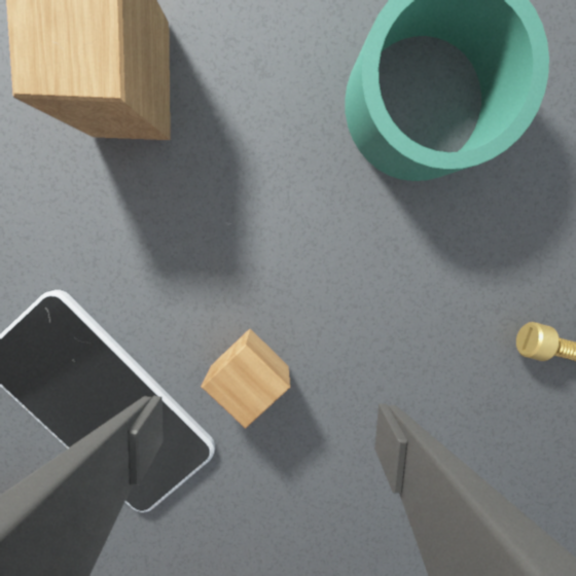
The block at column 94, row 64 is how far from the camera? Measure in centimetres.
15.9 cm

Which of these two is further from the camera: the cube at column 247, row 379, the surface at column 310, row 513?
the surface at column 310, row 513

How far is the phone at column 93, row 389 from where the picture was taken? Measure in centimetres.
24.6 cm

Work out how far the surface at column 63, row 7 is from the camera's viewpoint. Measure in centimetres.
15.6 cm

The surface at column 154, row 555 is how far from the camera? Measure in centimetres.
27.4 cm

